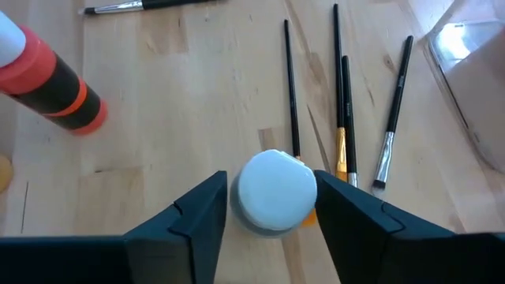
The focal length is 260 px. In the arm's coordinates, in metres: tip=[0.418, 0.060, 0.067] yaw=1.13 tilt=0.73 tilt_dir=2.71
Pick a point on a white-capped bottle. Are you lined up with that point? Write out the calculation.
White-capped bottle: pixel (274, 192)
Going straight down, the gripper lands at: (275, 183)
Offset right in the image ~ -0.002 m
Offset up in the image ~ -0.008 m
Image right, in the arm's axes = (cos(yaw), sin(yaw)) = (cos(1.13), sin(1.13)) = (0.427, 0.904)
Image up, in the arm's axes = (-sin(yaw), cos(yaw)) = (-0.904, 0.427)
Move = offset right * image right + offset up * image up = -0.002 * (0.427, 0.904) + (-0.008) * (-0.904, 0.427) = (0.006, -0.005) m
New position = tip + move = (0.418, 0.060) + (0.006, -0.005) = (0.424, 0.055) m
Distance to move = sqrt(0.006**2 + (-0.005)**2) = 0.008 m
Lined up (within 0.02 m)? 0.008 < 0.02, so yes
